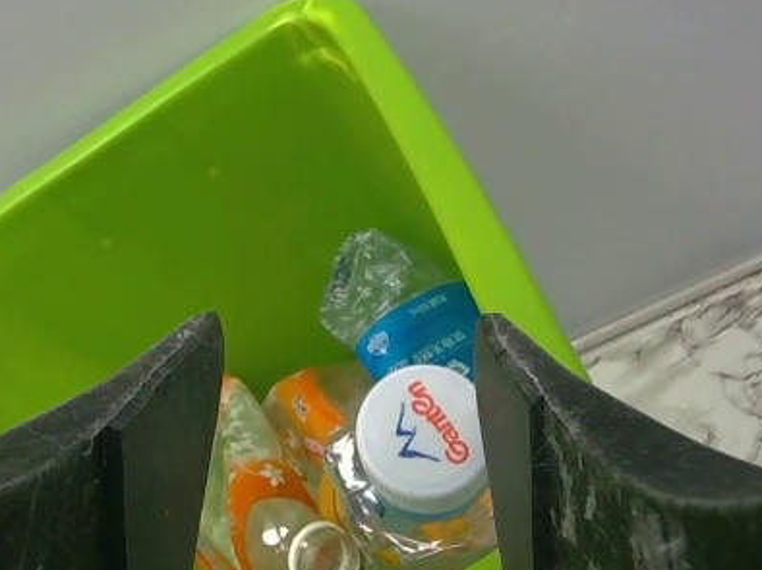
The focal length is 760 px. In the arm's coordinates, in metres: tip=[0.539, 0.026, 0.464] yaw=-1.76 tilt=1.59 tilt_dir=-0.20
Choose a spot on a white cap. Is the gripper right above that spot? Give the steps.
White cap: at (418, 429)
Going straight down, the gripper lands at: (428, 416)
Error right in the image ≈ -0.004 m
Error up in the image ≈ -0.002 m
Image right, in the arm's axes = (cos(yaw), sin(yaw)) = (cos(-1.76), sin(-1.76)) = (-0.188, -0.982)
Image up, in the arm's axes = (-sin(yaw), cos(yaw)) = (0.982, -0.188)
Move = error right · image right + error up · image up = -0.004 · (-0.188, -0.982) + (-0.002) · (0.982, -0.188) = (-0.001, 0.004) m
New position = tip + move = (0.539, 0.026) + (-0.001, 0.004) = (0.538, 0.030) m
Distance to move = √((-0.001)² + 0.004²) = 0.004 m
Lined up (within 0.02 m)? 0.004 < 0.02, so yes
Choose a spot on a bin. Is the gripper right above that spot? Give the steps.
Bin: at (217, 198)
Going straight down, the gripper lands at: (428, 416)
Error right in the image ≈ -0.152 m
Error up in the image ≈ 0.206 m
Image right, in the arm's axes = (cos(yaw), sin(yaw)) = (cos(-1.76), sin(-1.76)) = (-0.188, -0.982)
Image up, in the arm's axes = (-sin(yaw), cos(yaw)) = (0.982, -0.188)
Move = error right · image right + error up · image up = -0.152 · (-0.188, -0.982) + 0.206 · (0.982, -0.188) = (0.231, 0.111) m
New position = tip + move = (0.539, 0.026) + (0.231, 0.111) = (0.770, 0.137) m
Distance to move = √(0.231² + 0.111²) = 0.256 m
Lined up (within 0.02 m)? 0.256 ≥ 0.02, so no
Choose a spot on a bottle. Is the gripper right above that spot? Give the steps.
Bottle: at (401, 310)
Going straight down, the gripper lands at: (428, 416)
Error right in the image ≈ -0.078 m
Error up in the image ≈ 0.153 m
Image right, in the arm's axes = (cos(yaw), sin(yaw)) = (cos(-1.76), sin(-1.76)) = (-0.188, -0.982)
Image up, in the arm's axes = (-sin(yaw), cos(yaw)) = (0.982, -0.188)
Move = error right · image right + error up · image up = -0.078 · (-0.188, -0.982) + 0.153 · (0.982, -0.188) = (0.165, 0.048) m
New position = tip + move = (0.539, 0.026) + (0.165, 0.048) = (0.704, 0.074) m
Distance to move = √(0.165² + 0.048²) = 0.172 m
Lined up (within 0.02 m)? 0.172 ≥ 0.02, so no
